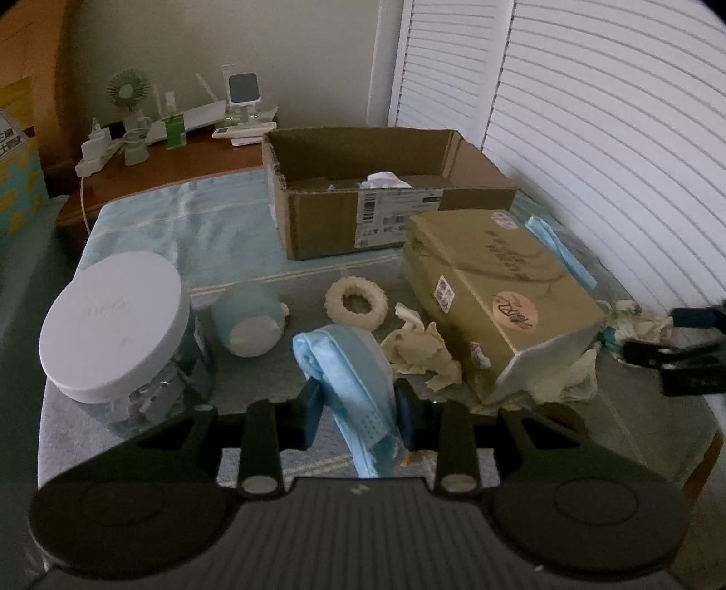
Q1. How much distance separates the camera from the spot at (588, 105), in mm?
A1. 301 millimeters.

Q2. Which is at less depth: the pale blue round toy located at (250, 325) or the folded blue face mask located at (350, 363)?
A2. The folded blue face mask.

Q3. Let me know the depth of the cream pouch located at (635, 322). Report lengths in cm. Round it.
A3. 22 centimeters.

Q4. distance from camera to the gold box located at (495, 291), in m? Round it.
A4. 0.19 meters.

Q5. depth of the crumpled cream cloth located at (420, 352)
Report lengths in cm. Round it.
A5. 20 centimeters.

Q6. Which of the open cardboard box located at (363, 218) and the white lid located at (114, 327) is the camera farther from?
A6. The open cardboard box.

